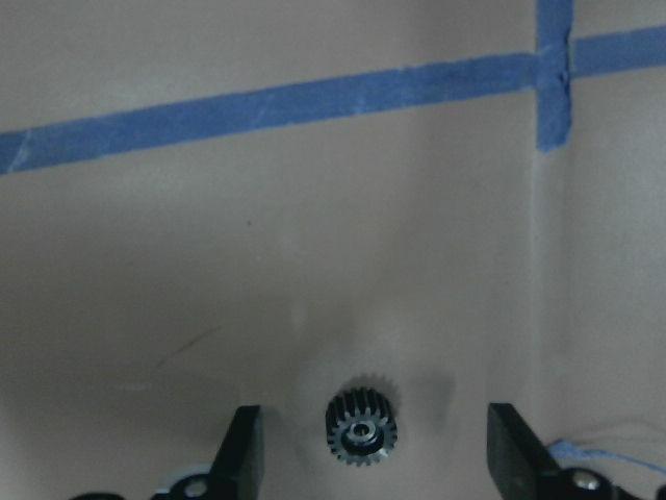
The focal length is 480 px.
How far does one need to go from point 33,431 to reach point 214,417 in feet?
0.18

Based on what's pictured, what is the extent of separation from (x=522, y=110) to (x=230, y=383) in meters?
0.12

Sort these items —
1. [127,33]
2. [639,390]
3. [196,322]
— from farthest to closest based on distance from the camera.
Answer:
[639,390] > [196,322] > [127,33]

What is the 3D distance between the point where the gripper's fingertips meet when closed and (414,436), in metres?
0.01

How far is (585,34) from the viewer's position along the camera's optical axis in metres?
0.13

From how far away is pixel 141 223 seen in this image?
0.13 meters

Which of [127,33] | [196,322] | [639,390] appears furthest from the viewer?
[639,390]

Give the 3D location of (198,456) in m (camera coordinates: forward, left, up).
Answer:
(0.158, 0.045, -0.067)

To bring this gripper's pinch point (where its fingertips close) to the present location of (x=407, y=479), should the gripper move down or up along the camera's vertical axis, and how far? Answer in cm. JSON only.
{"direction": "down", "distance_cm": 2.2}

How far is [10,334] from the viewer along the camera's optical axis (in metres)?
0.14

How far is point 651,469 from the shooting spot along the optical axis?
6.94 inches

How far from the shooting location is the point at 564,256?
0.479ft

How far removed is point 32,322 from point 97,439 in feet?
0.14

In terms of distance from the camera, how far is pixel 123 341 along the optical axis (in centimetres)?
14.3

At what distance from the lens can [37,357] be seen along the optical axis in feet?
0.47

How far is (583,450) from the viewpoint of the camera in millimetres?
170

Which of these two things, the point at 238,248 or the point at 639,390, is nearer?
the point at 238,248

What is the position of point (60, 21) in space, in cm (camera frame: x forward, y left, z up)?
(11.6, 6.6, 5.5)

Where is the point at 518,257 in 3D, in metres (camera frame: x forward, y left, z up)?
(0.145, -0.055, -0.002)

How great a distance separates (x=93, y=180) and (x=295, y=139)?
0.06m

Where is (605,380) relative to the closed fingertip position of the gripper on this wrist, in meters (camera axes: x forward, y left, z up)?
(0.002, -0.078, 0.014)

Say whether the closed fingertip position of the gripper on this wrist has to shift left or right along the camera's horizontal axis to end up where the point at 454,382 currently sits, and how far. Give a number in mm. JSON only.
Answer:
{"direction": "right", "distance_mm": 26}

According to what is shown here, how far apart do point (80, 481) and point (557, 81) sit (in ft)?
0.62

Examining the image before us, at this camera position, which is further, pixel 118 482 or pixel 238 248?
pixel 118 482

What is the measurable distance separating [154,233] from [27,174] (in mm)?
35

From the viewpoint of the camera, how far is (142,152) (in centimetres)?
12.7

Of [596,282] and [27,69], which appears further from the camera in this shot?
[596,282]
